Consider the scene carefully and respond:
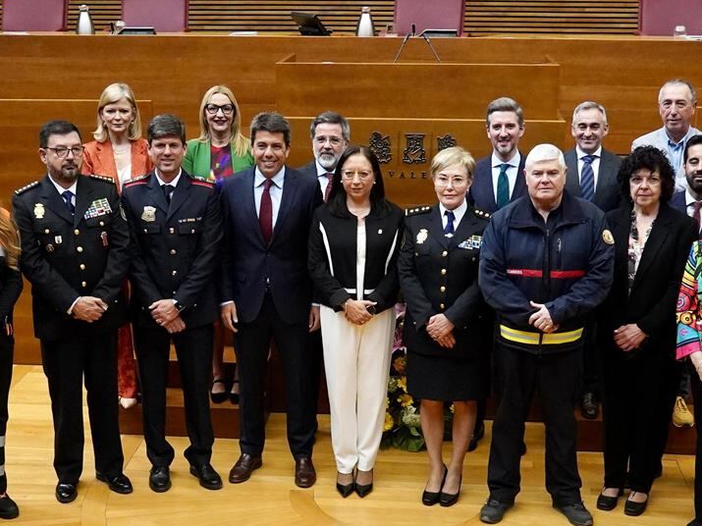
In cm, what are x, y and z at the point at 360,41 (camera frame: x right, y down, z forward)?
(5, -130, 707)

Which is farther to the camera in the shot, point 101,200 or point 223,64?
point 223,64

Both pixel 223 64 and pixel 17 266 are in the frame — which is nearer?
pixel 17 266

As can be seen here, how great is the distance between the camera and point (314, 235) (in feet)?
16.1

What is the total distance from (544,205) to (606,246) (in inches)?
11.4

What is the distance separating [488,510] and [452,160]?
143 cm

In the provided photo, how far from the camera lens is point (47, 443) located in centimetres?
553

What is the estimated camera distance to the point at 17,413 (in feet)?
19.4

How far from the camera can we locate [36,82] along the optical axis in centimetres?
699

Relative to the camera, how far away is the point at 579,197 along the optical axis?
15.9ft

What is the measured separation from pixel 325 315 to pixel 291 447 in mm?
677

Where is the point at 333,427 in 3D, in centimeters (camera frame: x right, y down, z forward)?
(-8, 72, 504)

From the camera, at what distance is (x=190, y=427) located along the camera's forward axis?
5.14 metres

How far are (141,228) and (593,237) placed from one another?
184 centimetres

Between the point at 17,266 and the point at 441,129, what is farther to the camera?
the point at 441,129

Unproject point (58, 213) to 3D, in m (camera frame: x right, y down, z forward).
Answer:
(-1.18, -0.19, 4.68)

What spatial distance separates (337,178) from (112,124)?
1.02 m

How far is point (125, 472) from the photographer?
5211 millimetres

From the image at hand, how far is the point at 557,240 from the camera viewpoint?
4552mm

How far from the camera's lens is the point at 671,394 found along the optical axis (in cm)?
490

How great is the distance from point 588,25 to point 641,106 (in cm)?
275
